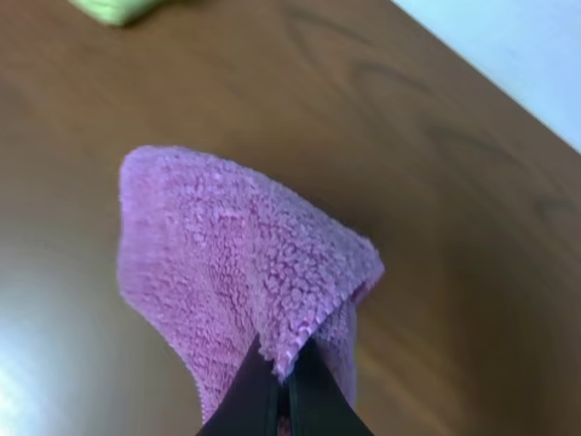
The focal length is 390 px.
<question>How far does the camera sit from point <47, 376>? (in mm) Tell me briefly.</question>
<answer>The range from the camera to point <47, 376> is 286 mm.</answer>
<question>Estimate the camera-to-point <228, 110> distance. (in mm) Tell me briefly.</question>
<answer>Relative to the camera, point <228, 110> sits at a depth of 367 mm.</answer>
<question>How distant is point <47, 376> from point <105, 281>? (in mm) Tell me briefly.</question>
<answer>The real-world distance between point <105, 281> and point <47, 376> is approximately 79 mm.</answer>
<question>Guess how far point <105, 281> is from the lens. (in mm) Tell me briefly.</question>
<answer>The range from the camera to point <105, 281> is 310 mm.</answer>
